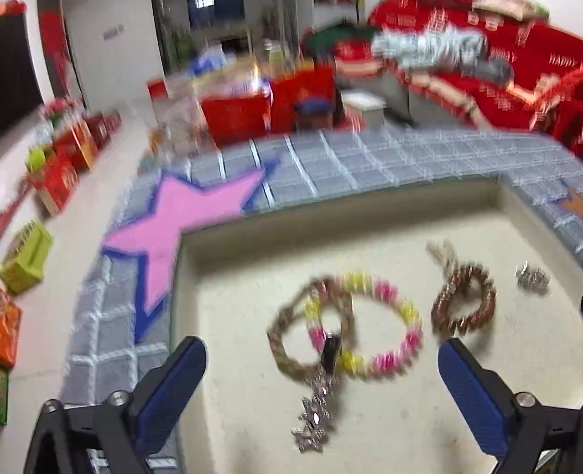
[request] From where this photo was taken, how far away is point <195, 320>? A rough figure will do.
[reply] 172 mm
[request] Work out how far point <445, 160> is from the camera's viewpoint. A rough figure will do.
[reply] 304 mm
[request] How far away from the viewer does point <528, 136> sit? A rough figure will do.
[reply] 364 mm
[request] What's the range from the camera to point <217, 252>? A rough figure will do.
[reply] 203 mm
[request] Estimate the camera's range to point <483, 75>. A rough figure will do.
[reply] 1050 mm
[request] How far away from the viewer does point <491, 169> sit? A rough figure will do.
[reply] 284 mm
